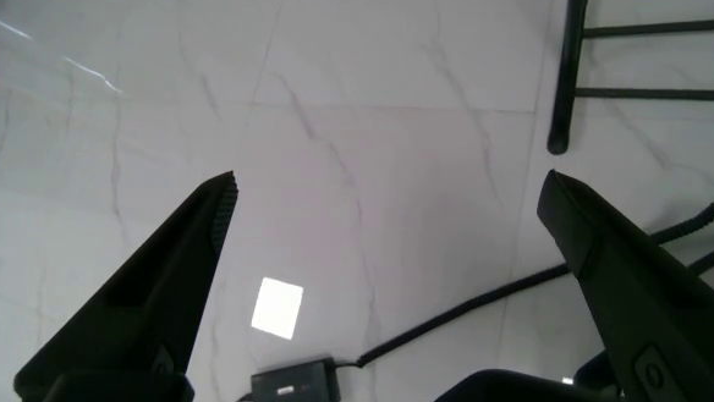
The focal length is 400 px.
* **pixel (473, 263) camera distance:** 83.2 cm
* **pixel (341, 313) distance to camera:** 91.2 cm
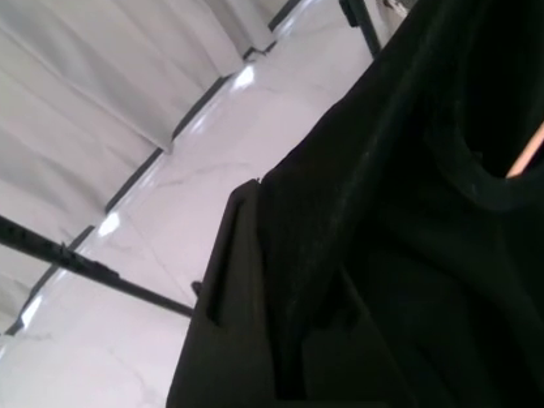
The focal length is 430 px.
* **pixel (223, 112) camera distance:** 159.9 cm
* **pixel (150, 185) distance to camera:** 158.6 cm
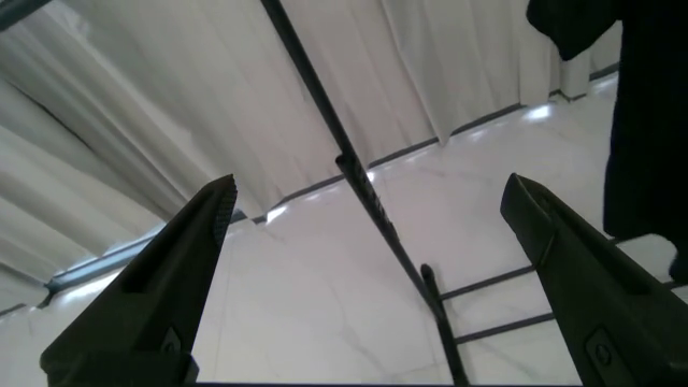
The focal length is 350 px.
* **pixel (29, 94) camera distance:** 117.6 cm
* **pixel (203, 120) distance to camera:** 134.6 cm
